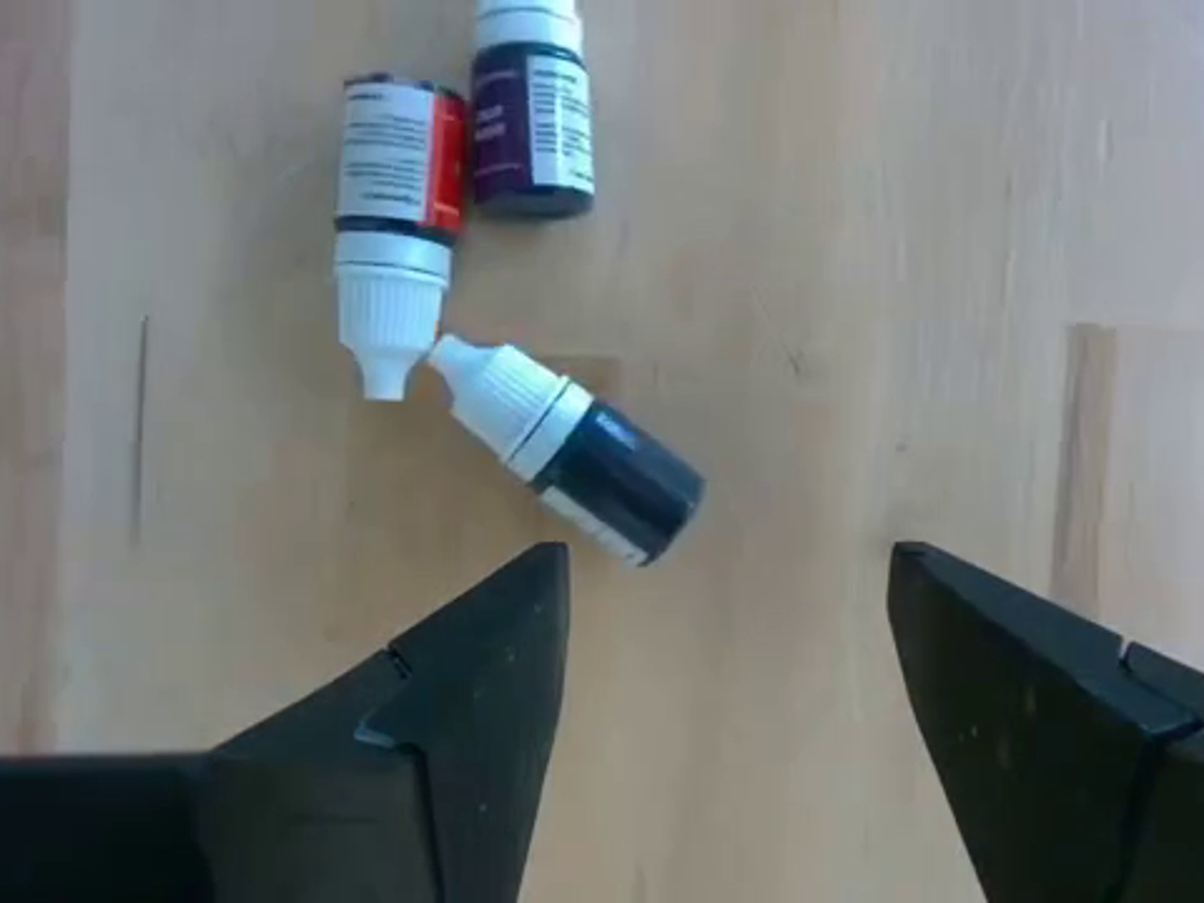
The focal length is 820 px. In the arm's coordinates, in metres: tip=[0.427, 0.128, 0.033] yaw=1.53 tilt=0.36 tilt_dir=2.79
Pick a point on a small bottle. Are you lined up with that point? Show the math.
Small bottle: at (605, 475)
Going straight down, the gripper lands at: (706, 547)
Offset right in the image ~ -0.019 m
Offset up in the image ~ 0.014 m
Image right, in the arm's axes = (cos(yaw), sin(yaw)) = (cos(1.53), sin(1.53)) = (0.041, 0.999)
Image up, in the arm's axes = (-sin(yaw), cos(yaw)) = (-0.999, 0.041)
Move = offset right * image right + offset up * image up = -0.019 * (0.041, 0.999) + 0.014 * (-0.999, 0.041) = (-0.015, -0.018) m
Target = tip + move = (0.427, 0.128) + (-0.015, -0.018) = (0.412, 0.110) m
Distance to move = sqrt((-0.015)**2 + (-0.018)**2) = 0.023 m
Lined up (within 0.02 m)? 0.023 >= 0.02, so no
